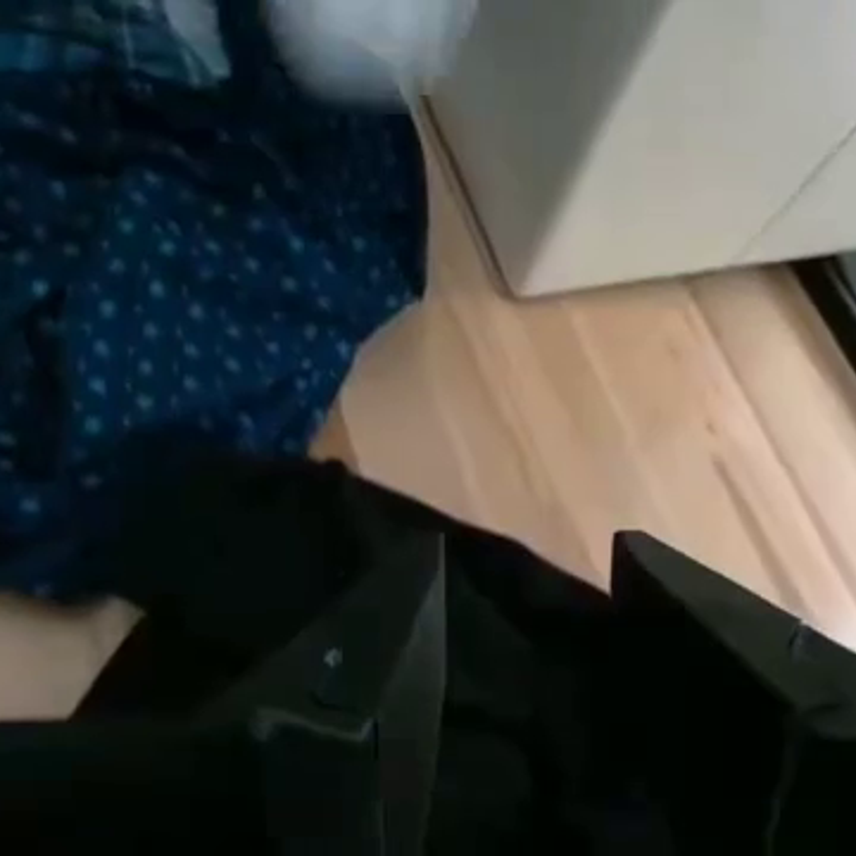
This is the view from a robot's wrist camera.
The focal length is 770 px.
Quick one: depth of the black garment at x=526, y=655, in inches? Answer: 10.4 inches
Based on the hand-eye camera, up or down to aim at the black garment at x=526, y=655? Answer: down
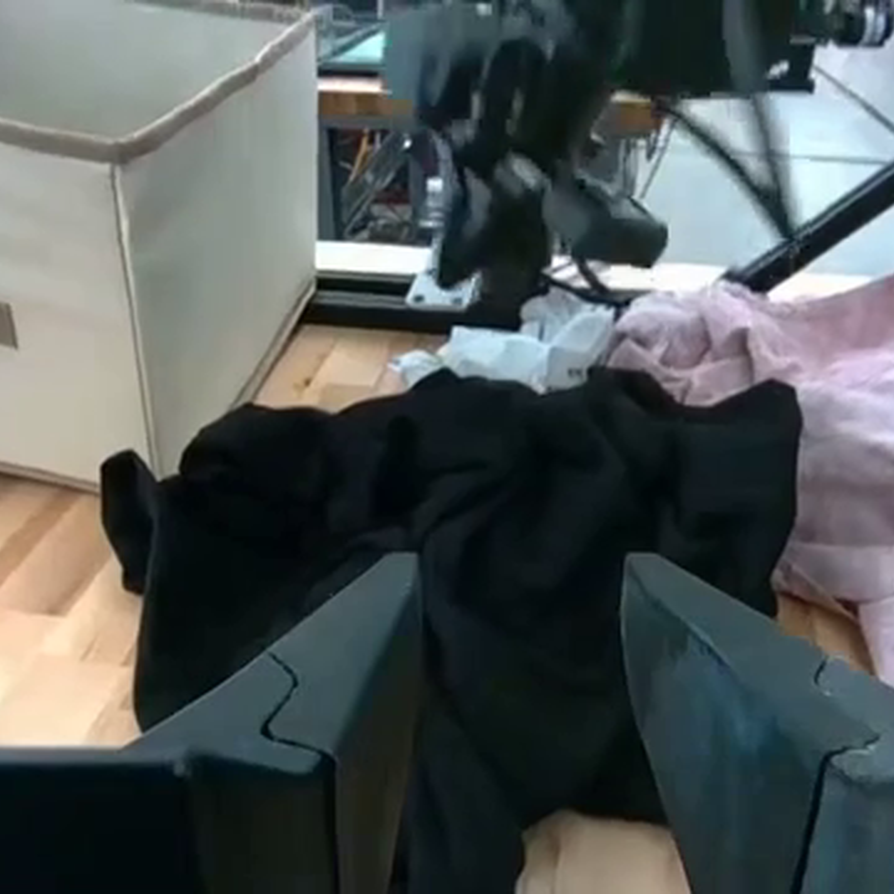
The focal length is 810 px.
Quick one: depth of the black garment at x=478, y=525, in inches? Answer: 13.4 inches
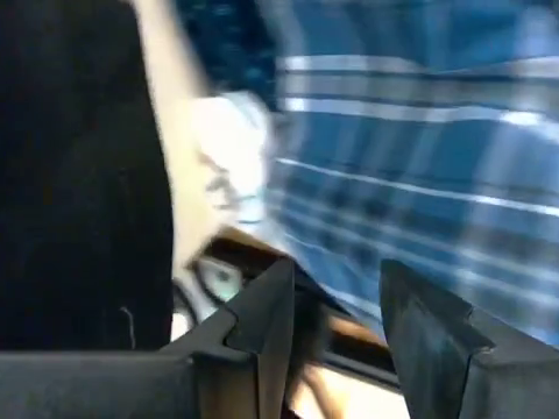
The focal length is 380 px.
Quick one: depth of the plaid shirt at x=490, y=151, in inches? Answer: 4.6 inches
